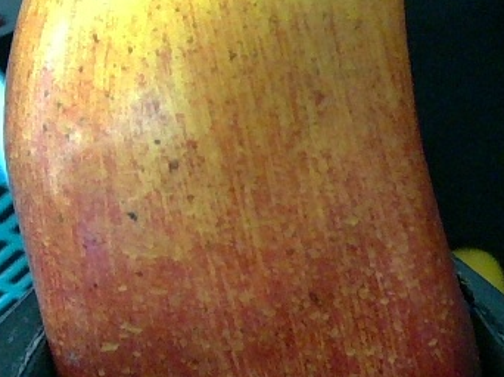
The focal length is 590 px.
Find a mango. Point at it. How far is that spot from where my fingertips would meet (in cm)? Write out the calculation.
Where the fingertips would meet: pixel (261, 272), depth ≈ 10.0 cm
Mango: pixel (230, 149), depth ≈ 6.2 cm
Forward = object depth − fingertip depth = 6.2 − 10.0 = -3.8 cm
Right of the fingertips ≈ -0.6 cm
Down from the fingertips ≈ -2.2 cm
Distance = √(forward² + right² + down²) = √((-3.8)² + (-0.6)² + (-2.2)²) = 4.4 cm
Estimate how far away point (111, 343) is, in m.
0.067
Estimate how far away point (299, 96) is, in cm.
6.3
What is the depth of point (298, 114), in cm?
6.3
